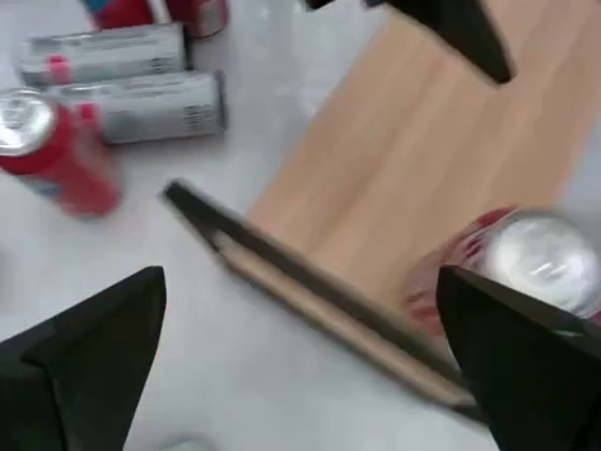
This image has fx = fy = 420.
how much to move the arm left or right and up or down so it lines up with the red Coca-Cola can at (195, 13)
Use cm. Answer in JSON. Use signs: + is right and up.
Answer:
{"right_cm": -7.8, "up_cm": 10.5}
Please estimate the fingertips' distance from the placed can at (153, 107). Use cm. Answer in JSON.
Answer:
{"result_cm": 29.0}
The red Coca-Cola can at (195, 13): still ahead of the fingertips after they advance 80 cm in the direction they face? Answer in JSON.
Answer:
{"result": false}
